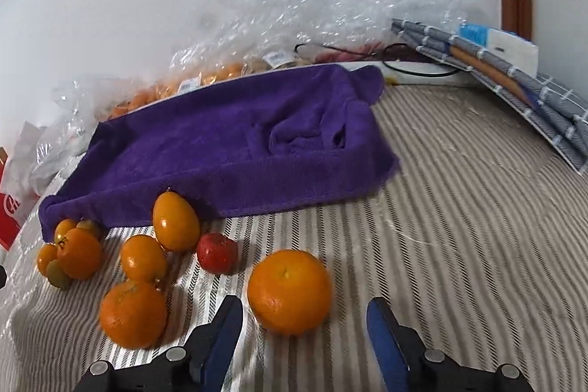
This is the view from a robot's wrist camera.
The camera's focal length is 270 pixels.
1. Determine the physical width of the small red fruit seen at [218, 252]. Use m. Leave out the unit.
0.025
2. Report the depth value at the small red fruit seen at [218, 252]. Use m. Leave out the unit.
0.145
